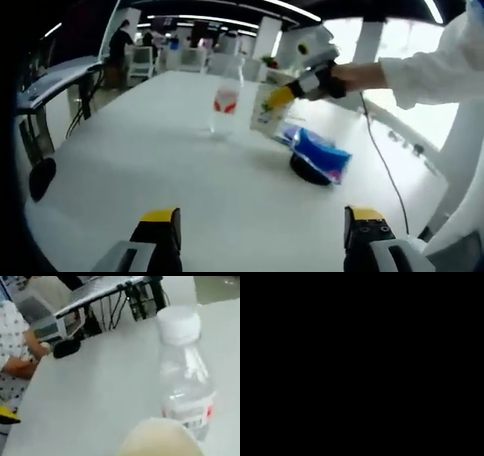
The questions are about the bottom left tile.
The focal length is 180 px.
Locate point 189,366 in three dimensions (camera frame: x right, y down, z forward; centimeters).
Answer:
(5.2, -0.1, 12.5)

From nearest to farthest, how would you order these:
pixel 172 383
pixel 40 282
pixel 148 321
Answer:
1. pixel 172 383
2. pixel 148 321
3. pixel 40 282

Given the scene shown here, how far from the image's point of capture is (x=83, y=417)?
30.6 centimetres

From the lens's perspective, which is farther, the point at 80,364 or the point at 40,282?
the point at 40,282

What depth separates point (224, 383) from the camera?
0.263 metres

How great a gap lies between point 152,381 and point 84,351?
10.15 inches

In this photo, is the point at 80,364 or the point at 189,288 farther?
the point at 189,288

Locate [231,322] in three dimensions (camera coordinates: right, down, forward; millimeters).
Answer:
(302, -125, 396)

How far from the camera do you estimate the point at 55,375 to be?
455mm

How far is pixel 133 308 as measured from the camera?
1930mm

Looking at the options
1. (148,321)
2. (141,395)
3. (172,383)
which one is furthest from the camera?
(148,321)

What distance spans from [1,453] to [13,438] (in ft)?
0.160

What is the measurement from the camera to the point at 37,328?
5.031 feet

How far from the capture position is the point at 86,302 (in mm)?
451

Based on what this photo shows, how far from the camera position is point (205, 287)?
9.148 ft

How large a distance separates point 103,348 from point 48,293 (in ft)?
4.045

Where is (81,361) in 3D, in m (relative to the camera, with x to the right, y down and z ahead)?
(-0.103, -0.012, 0.465)

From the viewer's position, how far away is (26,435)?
0.308 meters

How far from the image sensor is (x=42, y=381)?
46.1 cm

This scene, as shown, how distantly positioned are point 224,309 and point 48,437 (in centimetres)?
58.9

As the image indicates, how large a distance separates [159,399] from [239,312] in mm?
404

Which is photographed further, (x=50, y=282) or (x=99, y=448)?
(x=50, y=282)

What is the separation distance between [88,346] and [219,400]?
0.395m
